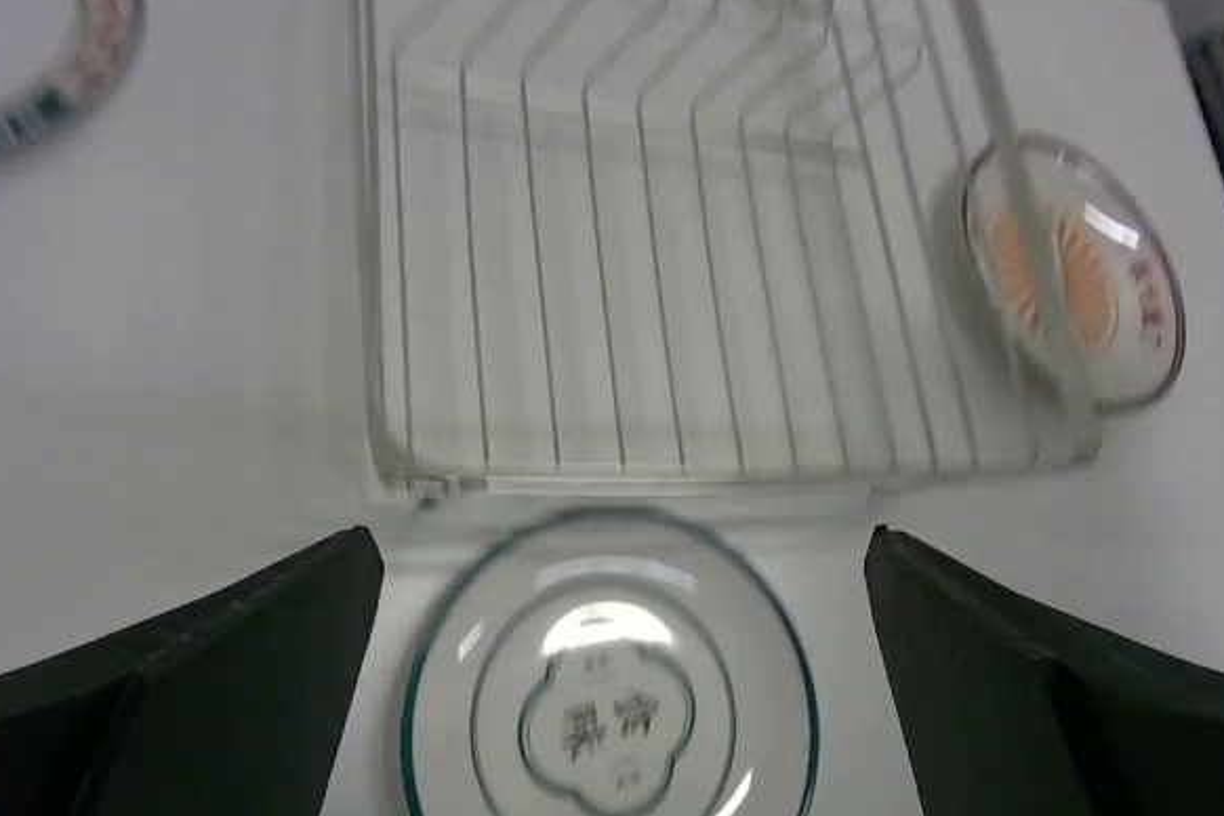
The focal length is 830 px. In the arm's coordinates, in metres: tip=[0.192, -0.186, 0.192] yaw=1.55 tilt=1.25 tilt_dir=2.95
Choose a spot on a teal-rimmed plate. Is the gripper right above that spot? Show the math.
Teal-rimmed plate: pixel (613, 737)
Where the gripper would land: (411, 649)
Error right in the image ≈ 0.085 m
Error up in the image ≈ -0.032 m
Image right, in the arm's axes = (cos(yaw), sin(yaw)) = (cos(1.55), sin(1.55)) = (0.021, 1.000)
Image up, in the arm's axes = (-sin(yaw), cos(yaw)) = (-1.000, 0.021)
Move = error right · image right + error up · image up = 0.085 · (0.021, 1.000) + (-0.032) · (-1.000, 0.021) = (0.034, 0.084) m
New position = tip + move = (0.192, -0.186) + (0.034, 0.084) = (0.226, -0.102) m
Length of the move = √(0.034² + 0.084²) = 0.091 m
Lined up (within 0.02 m)? 0.091 ≥ 0.02, so no
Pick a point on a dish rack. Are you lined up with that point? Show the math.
Dish rack: pixel (663, 169)
Where the gripper would land: (411, 649)
Error right in the image ≈ 0.112 m
Error up in the image ≈ 0.256 m
Image right, in the arm's axes = (cos(yaw), sin(yaw)) = (cos(1.55), sin(1.55)) = (0.021, 1.000)
Image up, in the arm's axes = (-sin(yaw), cos(yaw)) = (-1.000, 0.021)
Move = error right · image right + error up · image up = 0.112 · (0.021, 1.000) + 0.256 · (-1.000, 0.021) = (-0.254, 0.117) m
New position = tip + move = (0.192, -0.186) + (-0.254, 0.117) = (-0.062, -0.069) m
Length of the move = √((-0.254)² + 0.117²) = 0.280 m
Lined up (within 0.02 m)? 0.280 ≥ 0.02, so no
